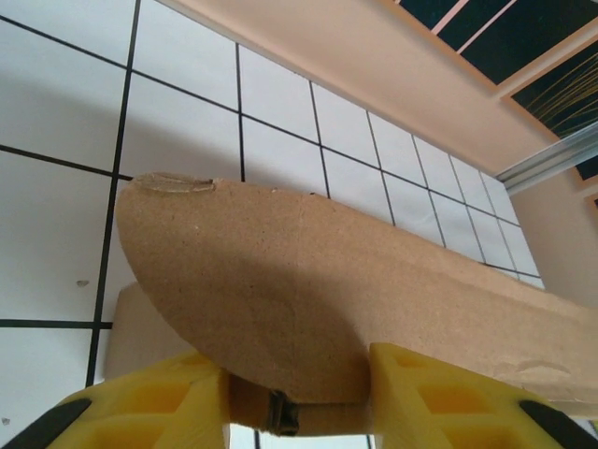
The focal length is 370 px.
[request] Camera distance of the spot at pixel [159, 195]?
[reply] around 0.082 m
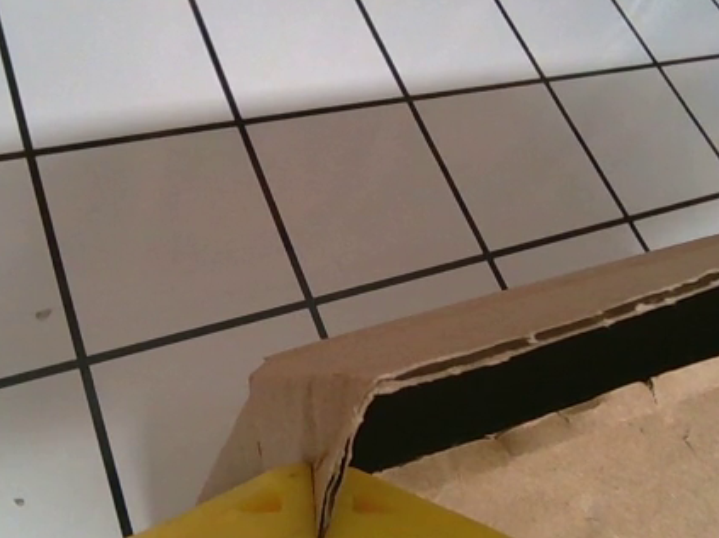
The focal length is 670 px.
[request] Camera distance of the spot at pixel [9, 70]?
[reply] around 0.298 m
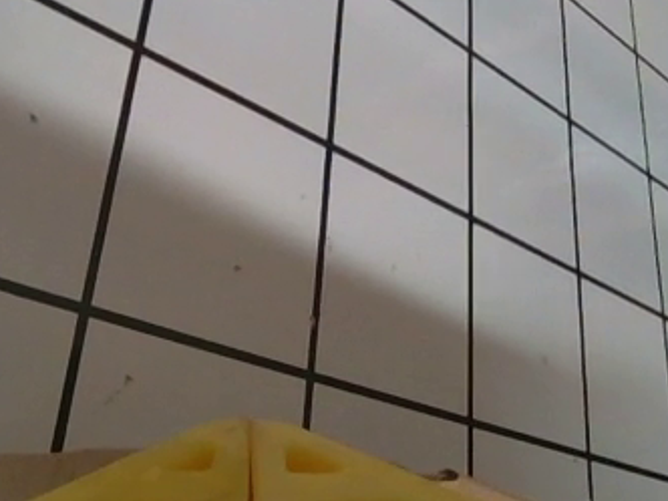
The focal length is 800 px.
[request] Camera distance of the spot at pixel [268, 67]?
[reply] around 0.331 m
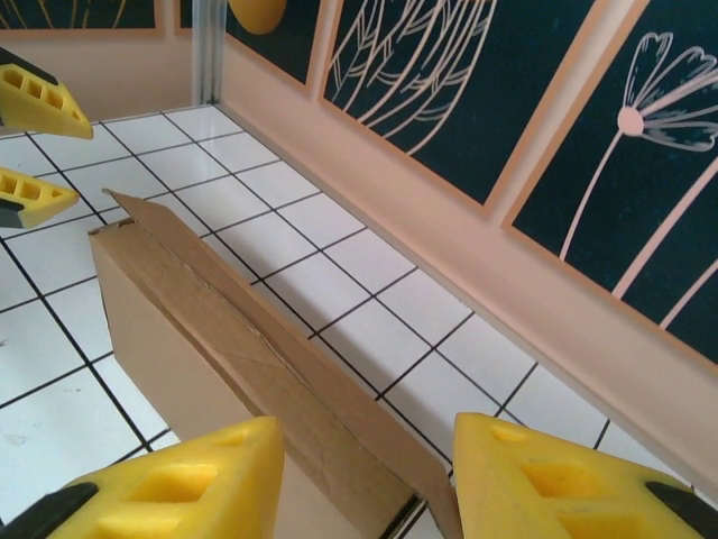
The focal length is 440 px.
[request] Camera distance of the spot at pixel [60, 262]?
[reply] around 0.480 m
